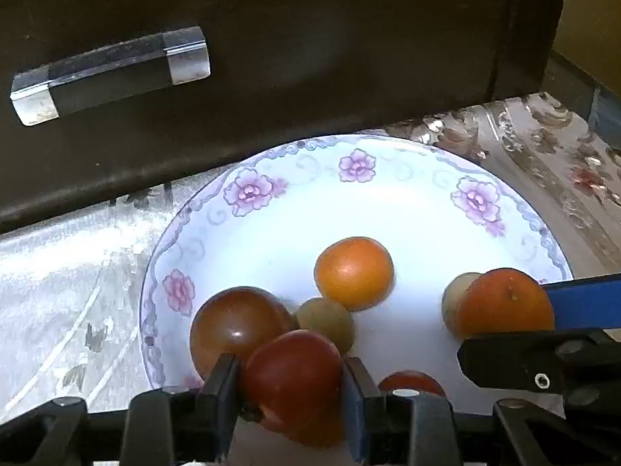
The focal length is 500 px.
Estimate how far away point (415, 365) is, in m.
0.202
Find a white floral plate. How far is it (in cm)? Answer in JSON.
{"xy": [261, 223], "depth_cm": 24.2}
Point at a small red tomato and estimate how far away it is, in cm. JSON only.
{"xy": [291, 377], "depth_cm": 14.0}
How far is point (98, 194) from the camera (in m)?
0.258
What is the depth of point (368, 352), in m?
0.207
